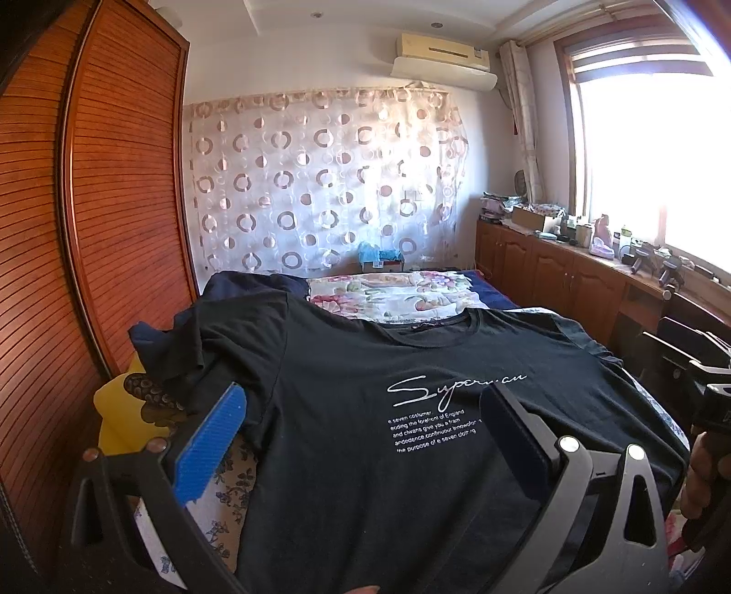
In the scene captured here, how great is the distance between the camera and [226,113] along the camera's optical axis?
1.562 meters

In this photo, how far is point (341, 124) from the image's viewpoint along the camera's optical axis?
5.743ft

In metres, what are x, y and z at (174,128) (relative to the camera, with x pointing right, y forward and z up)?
(-0.831, 0.844, 0.776)

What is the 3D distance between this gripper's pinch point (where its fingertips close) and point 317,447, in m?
0.159

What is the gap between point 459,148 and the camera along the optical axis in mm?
1907

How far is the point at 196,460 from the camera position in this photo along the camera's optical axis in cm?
6.4

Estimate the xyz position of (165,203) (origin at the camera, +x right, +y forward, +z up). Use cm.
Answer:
(-81.9, 89.8, 41.7)

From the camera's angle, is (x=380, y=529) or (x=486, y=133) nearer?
(x=380, y=529)

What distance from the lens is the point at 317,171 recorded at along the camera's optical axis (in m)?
1.873

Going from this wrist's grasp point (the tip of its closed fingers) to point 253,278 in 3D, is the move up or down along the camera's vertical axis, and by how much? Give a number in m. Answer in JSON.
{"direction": "up", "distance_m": 0.074}

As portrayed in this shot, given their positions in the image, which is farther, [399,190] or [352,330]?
[399,190]

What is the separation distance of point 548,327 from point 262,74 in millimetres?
2356

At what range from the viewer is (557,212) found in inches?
60.17

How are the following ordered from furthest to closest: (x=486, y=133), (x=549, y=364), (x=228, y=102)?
(x=486, y=133)
(x=228, y=102)
(x=549, y=364)

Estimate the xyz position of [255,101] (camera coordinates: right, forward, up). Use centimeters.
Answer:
(-80.1, 156.9, 150.7)

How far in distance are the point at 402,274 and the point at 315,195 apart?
0.946m

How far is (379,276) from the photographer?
1525mm

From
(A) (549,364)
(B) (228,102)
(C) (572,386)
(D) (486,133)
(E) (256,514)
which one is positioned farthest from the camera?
(D) (486,133)

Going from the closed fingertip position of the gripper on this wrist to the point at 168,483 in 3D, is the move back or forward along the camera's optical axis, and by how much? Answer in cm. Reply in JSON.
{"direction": "back", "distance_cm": 8.4}

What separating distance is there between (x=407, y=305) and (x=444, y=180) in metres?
1.344

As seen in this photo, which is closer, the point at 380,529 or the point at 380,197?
the point at 380,529

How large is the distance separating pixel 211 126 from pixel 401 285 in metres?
1.835

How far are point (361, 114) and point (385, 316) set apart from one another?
1.583 m

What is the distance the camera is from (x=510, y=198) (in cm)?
182.5

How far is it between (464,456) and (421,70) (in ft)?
7.595

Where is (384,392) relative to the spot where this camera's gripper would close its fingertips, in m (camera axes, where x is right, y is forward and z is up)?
(0.026, 0.194, -0.071)

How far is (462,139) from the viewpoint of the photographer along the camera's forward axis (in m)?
1.880
